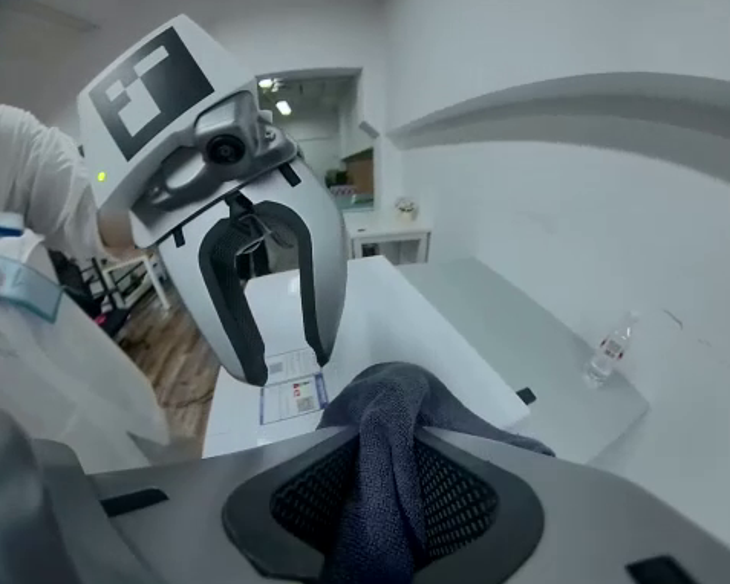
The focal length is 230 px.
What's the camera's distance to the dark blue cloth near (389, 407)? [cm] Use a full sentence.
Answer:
Measured from the camera, the dark blue cloth near (389, 407) is 9.8 centimeters away.
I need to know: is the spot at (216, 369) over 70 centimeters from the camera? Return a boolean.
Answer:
true
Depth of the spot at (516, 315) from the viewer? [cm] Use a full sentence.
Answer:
The estimated depth of the spot at (516, 315) from the camera is 69.9 centimeters.
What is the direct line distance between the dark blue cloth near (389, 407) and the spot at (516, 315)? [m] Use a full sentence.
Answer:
The straight-line distance between the dark blue cloth near (389, 407) and the spot at (516, 315) is 0.790 meters.
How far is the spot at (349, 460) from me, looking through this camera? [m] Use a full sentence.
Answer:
Measured from the camera, the spot at (349, 460) is 0.084 meters away.
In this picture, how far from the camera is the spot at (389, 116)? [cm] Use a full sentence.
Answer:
From the lens, the spot at (389, 116) is about 175.8 centimeters away.
